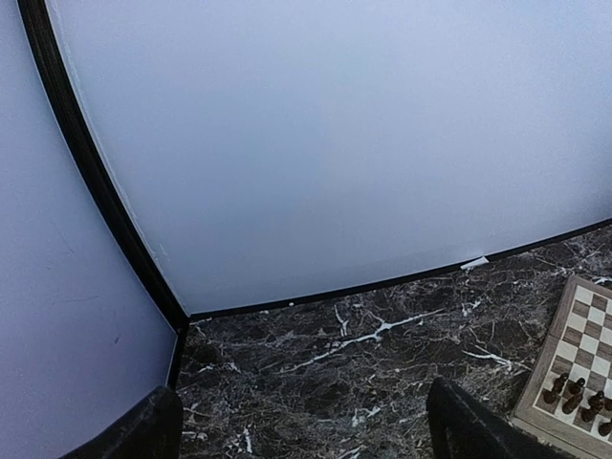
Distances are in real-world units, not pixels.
[INFO] straight-line distance pixel (55, 91) to pixel (76, 326): 339 millimetres
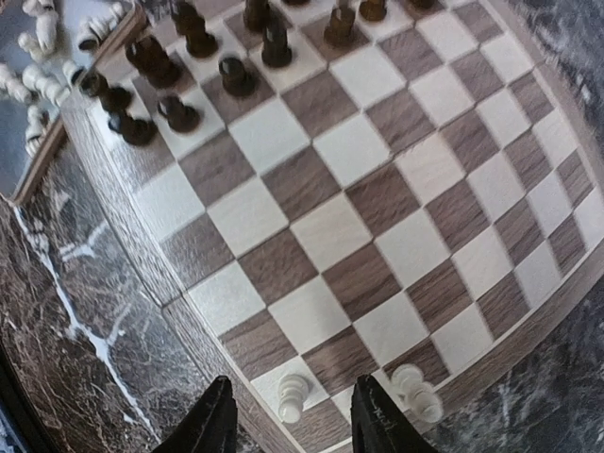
[INFO] straight-line distance pixel (105, 58) to pixel (95, 217): 105 millimetres
